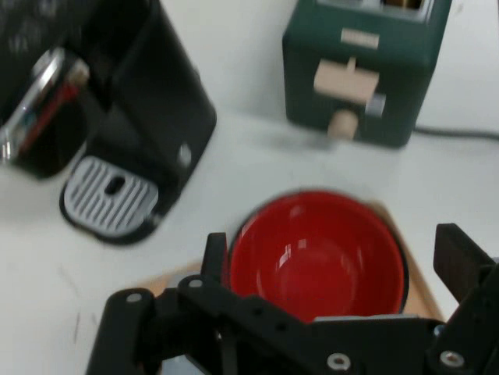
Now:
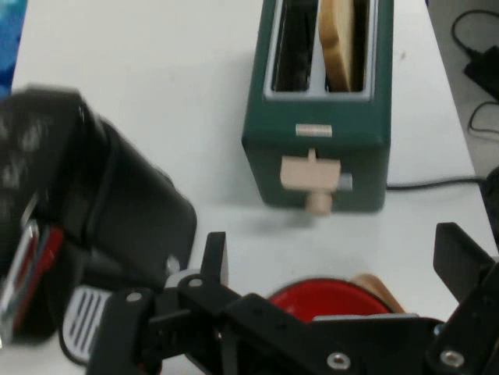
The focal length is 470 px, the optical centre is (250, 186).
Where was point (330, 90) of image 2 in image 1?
[385, 2]
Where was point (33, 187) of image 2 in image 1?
[69, 18]
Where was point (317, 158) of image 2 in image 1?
[356, 67]
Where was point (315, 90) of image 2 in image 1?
[369, 1]
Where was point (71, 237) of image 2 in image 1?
[95, 84]
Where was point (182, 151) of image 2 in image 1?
[216, 52]
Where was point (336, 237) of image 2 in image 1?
[350, 167]
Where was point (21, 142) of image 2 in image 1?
out of view
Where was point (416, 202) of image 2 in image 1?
[439, 150]
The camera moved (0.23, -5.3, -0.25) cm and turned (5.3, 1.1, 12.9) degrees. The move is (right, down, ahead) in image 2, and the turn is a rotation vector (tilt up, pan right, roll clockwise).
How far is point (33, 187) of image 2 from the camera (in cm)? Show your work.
Same point in image 1: (69, 18)
Lens distortion: small
With the camera's turn undone = (69, 18) rotated by (-5.3, -1.1, -12.9) degrees = (35, 108)
Shift in y = 108 - 187 = -79 px
Pixels from centre = 108 - 186 = -78 px
Depth = (focal length * move down - pixels from centre * move ahead) / shift = (470 * (-5.3) - (-78) * (-0.25)) / (-79) = (-2491 - 19.5) / (-79) = -2510.5 / (-79) = 31.8 cm
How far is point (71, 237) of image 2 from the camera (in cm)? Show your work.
Same point in image 1: (95, 84)
Lens distortion: small
With the camera's turn undone = (95, 84) rotated by (-5.3, -1.1, -12.9) degrees = (73, 166)
Shift in y = 166 - 237 = -71 px
Pixels from centre = 166 - 186 = -20 px
Depth = (focal length * move down - pixels from centre * move ahead) / shift = (470 * (-5.3) - (-20) * (-0.25)) / (-71) = (-2491 - 5) / (-71) = -2496 / (-71) = 35.2 cm
